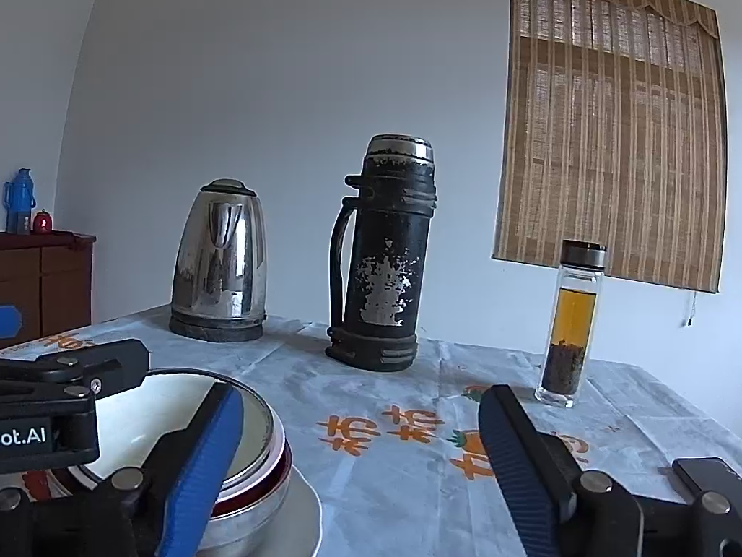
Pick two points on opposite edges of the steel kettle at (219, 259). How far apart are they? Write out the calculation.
Actual span ≈ 14.5 cm
Opposite edges: (177, 257), (265, 263)
Span in pixels = √((265 − 177)² + (263 − 257)²) = 88 px
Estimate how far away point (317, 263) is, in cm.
200.4
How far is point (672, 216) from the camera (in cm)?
166.6
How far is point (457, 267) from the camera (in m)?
1.885
